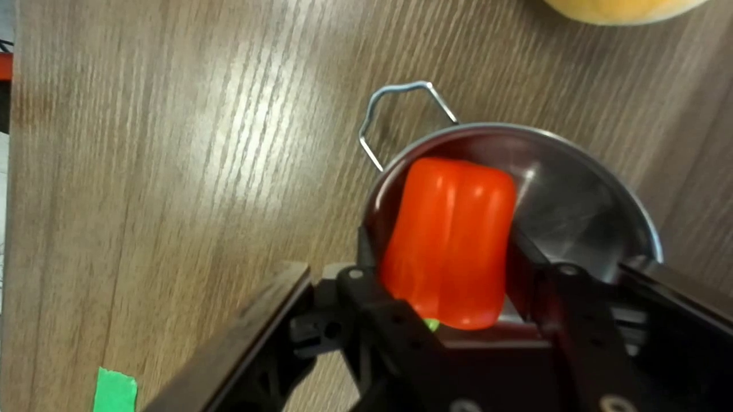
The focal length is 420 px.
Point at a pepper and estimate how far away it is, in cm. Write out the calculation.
Location: (449, 241)
Edges: (433, 318), (474, 163)
Size in the image = √((474 − 433)² + (318 − 163)²) = 160 px
Actual size ≈ 5.6 cm
Distance = focal length × actual size / size in the image = 420 × 5.6 / 160 = 14.7 cm
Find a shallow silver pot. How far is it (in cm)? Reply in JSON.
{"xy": [572, 200], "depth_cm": 16.8}
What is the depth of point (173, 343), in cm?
22.1
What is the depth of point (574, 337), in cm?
8.9
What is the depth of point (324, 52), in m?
0.176
